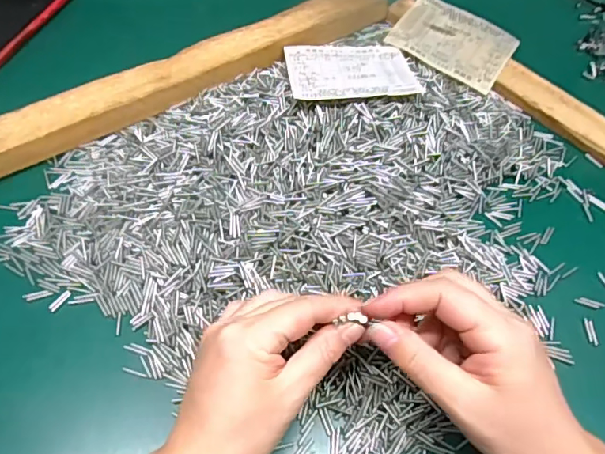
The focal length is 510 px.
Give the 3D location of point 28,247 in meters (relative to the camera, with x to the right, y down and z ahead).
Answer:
(-0.203, 0.015, 0.370)

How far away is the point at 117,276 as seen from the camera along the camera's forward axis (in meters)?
0.36

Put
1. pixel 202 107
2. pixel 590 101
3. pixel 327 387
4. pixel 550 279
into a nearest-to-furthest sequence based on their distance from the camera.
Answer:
pixel 327 387
pixel 550 279
pixel 202 107
pixel 590 101

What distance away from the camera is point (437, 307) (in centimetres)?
25.9

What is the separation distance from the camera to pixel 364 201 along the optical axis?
0.39 m

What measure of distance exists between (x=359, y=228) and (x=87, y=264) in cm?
19.9

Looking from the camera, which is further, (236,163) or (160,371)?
(236,163)

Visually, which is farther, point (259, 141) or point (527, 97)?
point (527, 97)

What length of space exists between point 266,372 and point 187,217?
168 mm

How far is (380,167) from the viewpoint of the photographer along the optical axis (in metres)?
0.41

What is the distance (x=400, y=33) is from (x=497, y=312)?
328 mm

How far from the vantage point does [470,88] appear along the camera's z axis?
0.47 m

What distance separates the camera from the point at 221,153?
41.0 cm

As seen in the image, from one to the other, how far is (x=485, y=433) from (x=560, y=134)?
1.038 ft

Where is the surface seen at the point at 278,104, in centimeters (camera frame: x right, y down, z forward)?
(-2.1, -10.3, 43.5)

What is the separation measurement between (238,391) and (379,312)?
83 mm

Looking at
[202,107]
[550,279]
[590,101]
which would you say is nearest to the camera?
[550,279]

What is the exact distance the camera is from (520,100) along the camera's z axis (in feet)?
1.54

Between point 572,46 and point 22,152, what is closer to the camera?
point 22,152

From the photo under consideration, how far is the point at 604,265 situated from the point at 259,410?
0.30 m

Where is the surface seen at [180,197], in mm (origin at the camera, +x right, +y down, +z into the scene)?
(-94, -22, 391)

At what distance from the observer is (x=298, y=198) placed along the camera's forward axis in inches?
15.48

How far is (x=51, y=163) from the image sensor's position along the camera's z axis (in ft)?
1.35
